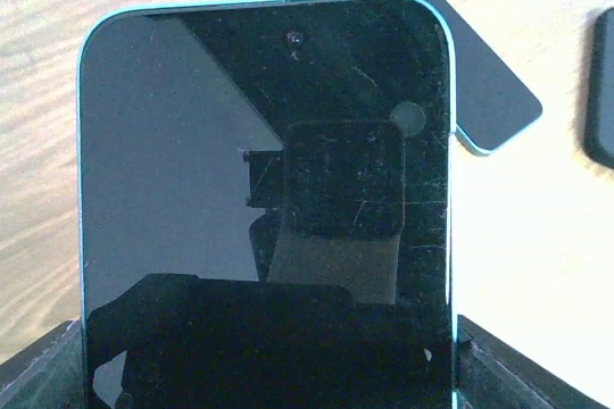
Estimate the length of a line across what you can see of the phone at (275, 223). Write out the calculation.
True size ≈ 6.6 cm
Endpoints: (81, 224), (450, 223)
Size in the image = √((450 − 81)² + (224 − 223)²) = 369 px
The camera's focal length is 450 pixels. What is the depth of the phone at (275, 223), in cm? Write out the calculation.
Depth = focal length × true size ÷ size in the image = 450 × 6.6 ÷ 369 = 8.0 cm
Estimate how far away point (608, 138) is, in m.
0.31
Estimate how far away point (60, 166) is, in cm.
25.5
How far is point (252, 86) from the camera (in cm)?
8.0
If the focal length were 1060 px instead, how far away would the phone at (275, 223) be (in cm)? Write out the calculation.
Depth = focal length × true size ÷ size in the image = 1060 × 6.6 ÷ 369 = 19.0 cm
